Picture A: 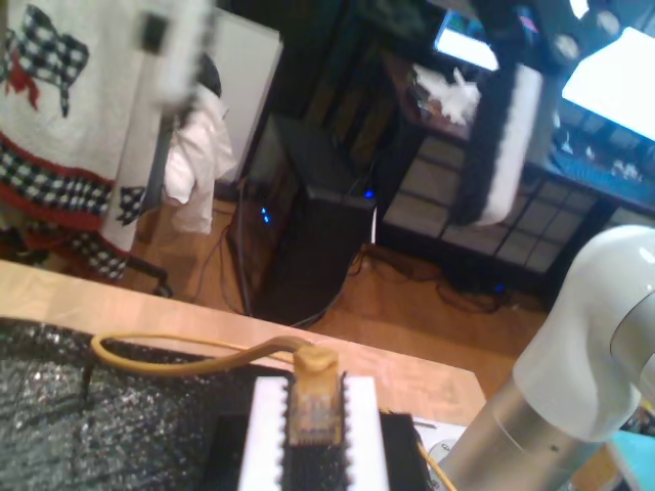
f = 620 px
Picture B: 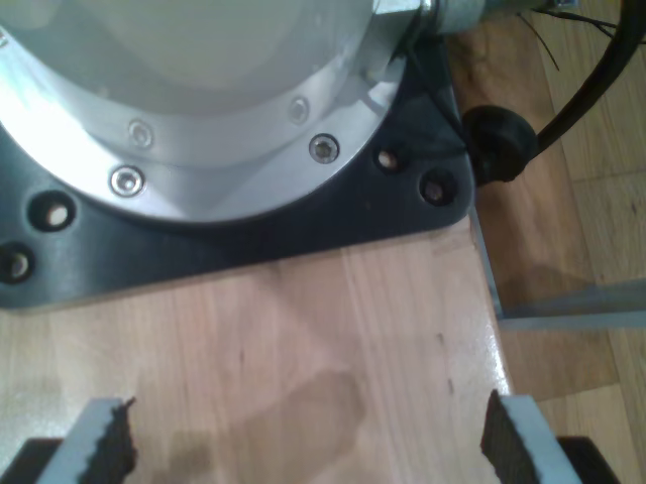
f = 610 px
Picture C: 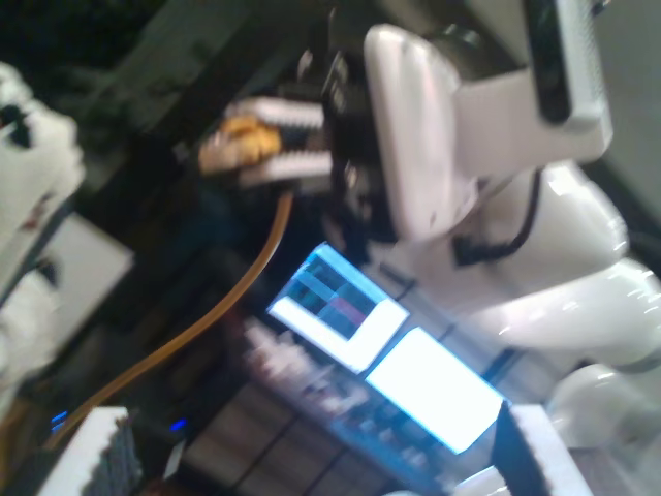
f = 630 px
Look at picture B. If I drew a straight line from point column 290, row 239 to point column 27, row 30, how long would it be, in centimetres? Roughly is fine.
Straight line: 9 cm.
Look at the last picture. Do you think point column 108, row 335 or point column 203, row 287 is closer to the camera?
That would be point column 108, row 335.
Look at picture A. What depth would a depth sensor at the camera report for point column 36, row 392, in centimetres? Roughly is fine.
45 cm.
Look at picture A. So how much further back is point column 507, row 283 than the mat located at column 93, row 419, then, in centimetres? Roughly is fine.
Approximately 250 cm.
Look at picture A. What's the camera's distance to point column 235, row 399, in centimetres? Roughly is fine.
Approximately 52 cm.
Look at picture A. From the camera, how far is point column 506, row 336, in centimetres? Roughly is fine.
Maybe 257 cm.
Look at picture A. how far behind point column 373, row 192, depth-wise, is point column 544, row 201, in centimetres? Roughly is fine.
About 82 cm further away.
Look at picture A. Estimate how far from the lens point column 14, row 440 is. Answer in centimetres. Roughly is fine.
41 cm from the camera.
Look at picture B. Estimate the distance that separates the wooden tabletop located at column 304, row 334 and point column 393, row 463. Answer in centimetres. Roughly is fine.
About 5 cm.
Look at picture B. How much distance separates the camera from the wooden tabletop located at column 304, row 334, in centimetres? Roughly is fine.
18 cm or so.
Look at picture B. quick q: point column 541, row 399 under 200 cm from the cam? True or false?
True
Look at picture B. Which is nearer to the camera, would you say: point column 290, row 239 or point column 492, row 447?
Point column 492, row 447.
